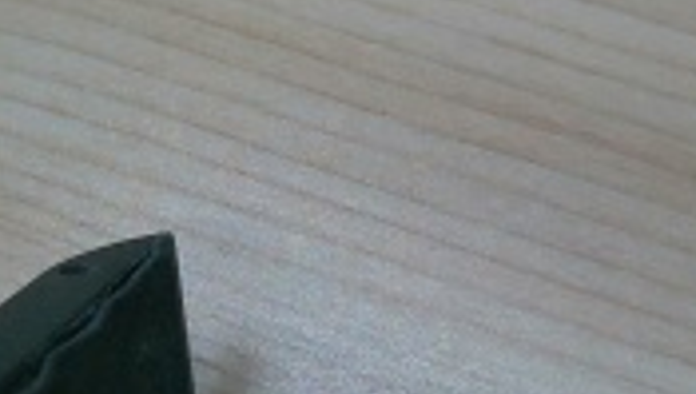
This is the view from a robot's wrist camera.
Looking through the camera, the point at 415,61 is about 119 mm away.
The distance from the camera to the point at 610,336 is 96 mm.
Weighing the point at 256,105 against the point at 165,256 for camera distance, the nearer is the point at 165,256.
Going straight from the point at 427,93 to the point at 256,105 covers 23 mm.
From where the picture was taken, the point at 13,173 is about 120 mm away.
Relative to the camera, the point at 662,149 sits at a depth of 106 mm.
